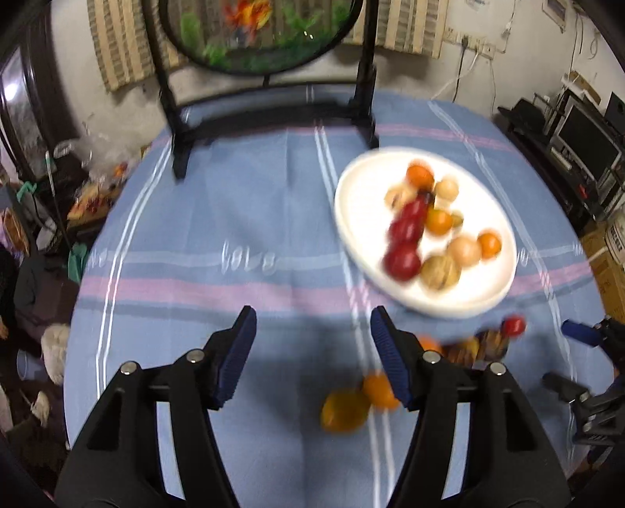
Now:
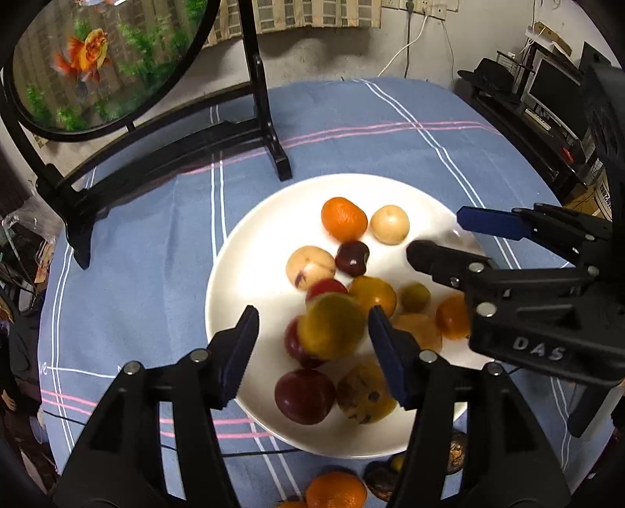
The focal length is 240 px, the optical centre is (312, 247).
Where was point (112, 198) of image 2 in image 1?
[223, 132]
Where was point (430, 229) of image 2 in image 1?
[470, 198]
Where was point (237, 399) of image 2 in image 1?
[357, 260]
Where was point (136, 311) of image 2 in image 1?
[249, 211]
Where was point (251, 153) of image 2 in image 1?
[346, 131]
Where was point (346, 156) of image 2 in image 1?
[416, 147]
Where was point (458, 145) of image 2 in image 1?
[490, 157]
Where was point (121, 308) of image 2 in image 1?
[230, 208]
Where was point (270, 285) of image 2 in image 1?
[372, 205]
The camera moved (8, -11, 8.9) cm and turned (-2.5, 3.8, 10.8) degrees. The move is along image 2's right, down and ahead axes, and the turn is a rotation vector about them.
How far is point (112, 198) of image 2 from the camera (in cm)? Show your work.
In image 1: (223, 132)
Lens distortion: too large to triangulate
Depth by eye ≈ 26.2 cm
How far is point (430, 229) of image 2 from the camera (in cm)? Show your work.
In image 1: (470, 198)
Lens distortion: too large to triangulate
Depth by eye ≈ 22.2 cm
